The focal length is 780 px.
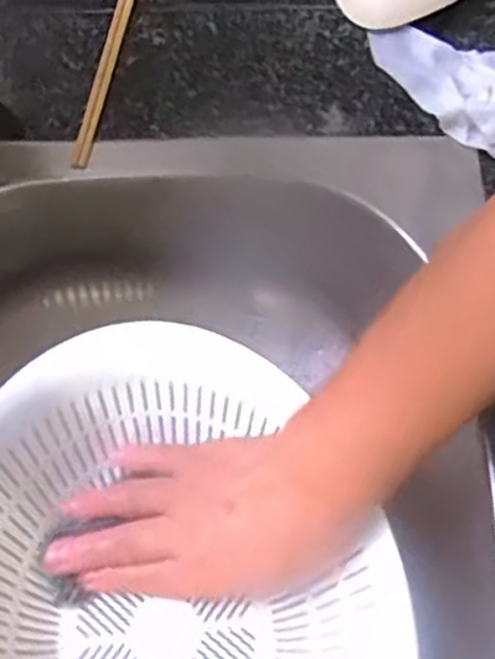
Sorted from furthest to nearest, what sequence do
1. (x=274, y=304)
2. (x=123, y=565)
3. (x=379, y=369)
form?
(x=274, y=304), (x=123, y=565), (x=379, y=369)

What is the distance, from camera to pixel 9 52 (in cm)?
50.0

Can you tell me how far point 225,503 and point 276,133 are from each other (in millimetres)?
220

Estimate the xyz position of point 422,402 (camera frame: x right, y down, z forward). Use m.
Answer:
(0.075, 0.030, 0.359)

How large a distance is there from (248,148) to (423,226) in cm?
11.6

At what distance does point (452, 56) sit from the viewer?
49.7 centimetres

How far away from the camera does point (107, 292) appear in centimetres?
60.1

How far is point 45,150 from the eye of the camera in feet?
1.57

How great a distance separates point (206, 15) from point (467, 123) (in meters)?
0.19

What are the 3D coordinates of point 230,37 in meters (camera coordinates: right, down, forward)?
(-0.011, -0.197, 0.506)

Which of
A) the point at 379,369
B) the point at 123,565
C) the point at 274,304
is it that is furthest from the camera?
the point at 274,304

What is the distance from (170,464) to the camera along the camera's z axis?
478 mm

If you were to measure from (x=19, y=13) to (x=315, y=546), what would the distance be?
0.39 m

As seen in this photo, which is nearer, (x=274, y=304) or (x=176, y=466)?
(x=176, y=466)

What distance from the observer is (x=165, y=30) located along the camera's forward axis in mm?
502

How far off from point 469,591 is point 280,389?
159mm

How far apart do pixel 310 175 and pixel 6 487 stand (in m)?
0.26

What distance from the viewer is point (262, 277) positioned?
0.58 metres

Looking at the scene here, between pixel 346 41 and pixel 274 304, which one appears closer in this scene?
pixel 346 41

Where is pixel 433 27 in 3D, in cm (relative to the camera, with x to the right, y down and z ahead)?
(12.6, -20.4, 51.4)

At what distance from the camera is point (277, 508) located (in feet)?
1.33

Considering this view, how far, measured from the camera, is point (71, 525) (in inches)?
18.92

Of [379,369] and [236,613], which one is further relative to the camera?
[236,613]
